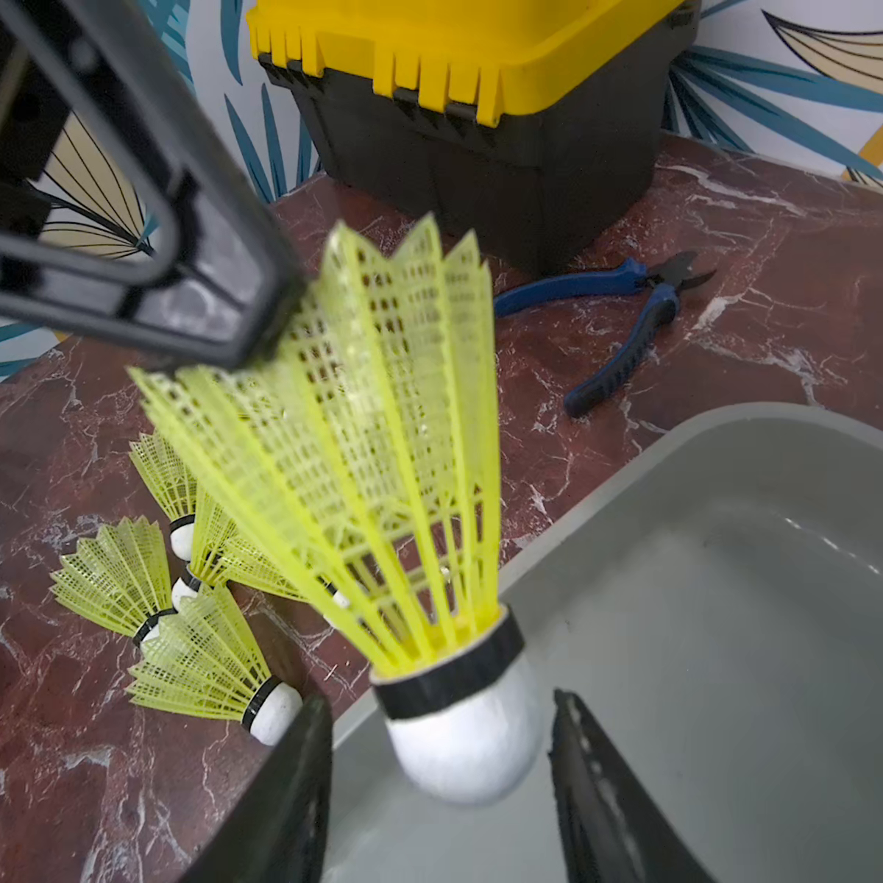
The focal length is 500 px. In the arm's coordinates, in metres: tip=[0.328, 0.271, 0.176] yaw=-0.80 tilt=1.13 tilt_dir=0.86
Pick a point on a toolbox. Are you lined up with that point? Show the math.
Toolbox: at (469, 77)
Going straight down, the gripper lands at: (441, 718)
Error right in the picture ≈ 0.015 m
Error up in the picture ≈ 0.309 m
Picture right, in the arm's axes = (cos(yaw), sin(yaw)) = (cos(-0.80), sin(-0.80)) = (0.697, -0.717)
Picture up, in the arm's axes = (-sin(yaw), cos(yaw)) = (0.717, 0.697)
Move = error right × picture right + error up × picture up = 0.015 × (0.697, -0.717) + 0.309 × (0.717, 0.697) = (0.232, 0.205) m
Goal = tip + move = (0.328, 0.271) + (0.232, 0.205) = (0.560, 0.476) m
Length of the move = √(0.232² + 0.205²) = 0.310 m
Lined up (within 0.02 m)? 0.310 ≥ 0.02, so no
